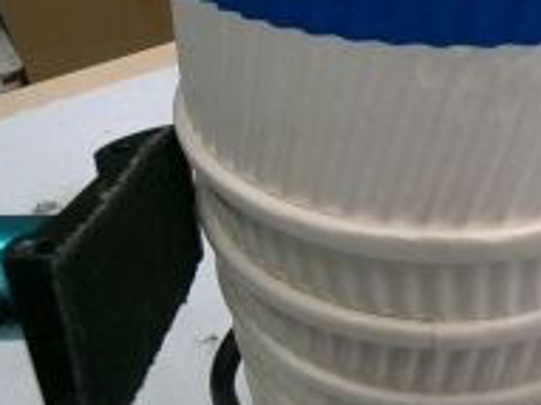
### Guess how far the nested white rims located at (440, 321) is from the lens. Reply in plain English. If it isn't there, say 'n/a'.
The picture puts the nested white rims located at (440, 321) at a depth of 63 mm.

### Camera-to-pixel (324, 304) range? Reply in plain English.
Relative to the camera, pixel (324, 304) sits at a depth of 68 mm.

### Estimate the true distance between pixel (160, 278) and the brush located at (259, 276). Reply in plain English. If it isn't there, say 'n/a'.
n/a

